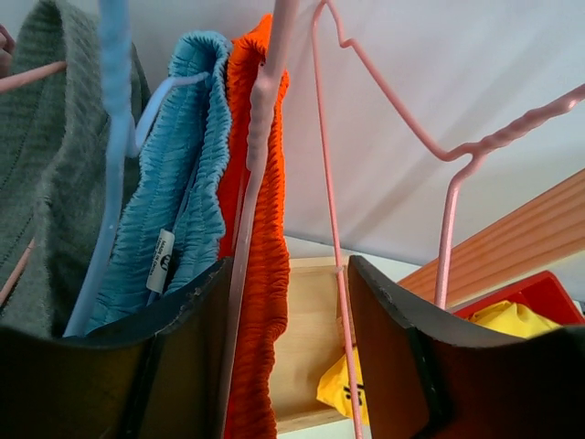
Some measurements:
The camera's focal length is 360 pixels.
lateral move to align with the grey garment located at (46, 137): 14.5 cm to the left.
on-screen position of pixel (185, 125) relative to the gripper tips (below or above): Above.
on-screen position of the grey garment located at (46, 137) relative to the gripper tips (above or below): Above.
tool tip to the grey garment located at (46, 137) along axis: 9.0 cm.
